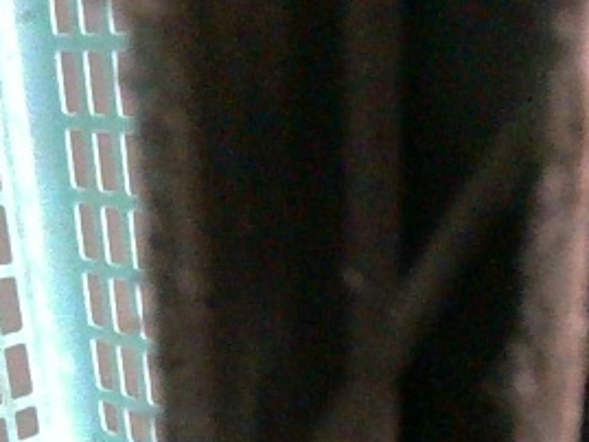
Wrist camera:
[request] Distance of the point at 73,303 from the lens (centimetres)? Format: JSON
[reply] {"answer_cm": 35}
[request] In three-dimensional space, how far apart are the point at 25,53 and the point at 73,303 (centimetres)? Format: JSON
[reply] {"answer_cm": 9}
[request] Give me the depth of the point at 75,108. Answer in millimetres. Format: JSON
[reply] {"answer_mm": 330}
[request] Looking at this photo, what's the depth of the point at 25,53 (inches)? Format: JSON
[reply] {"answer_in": 13}
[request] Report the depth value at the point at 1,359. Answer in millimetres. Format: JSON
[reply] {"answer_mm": 342}
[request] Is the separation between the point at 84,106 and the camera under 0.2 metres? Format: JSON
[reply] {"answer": false}
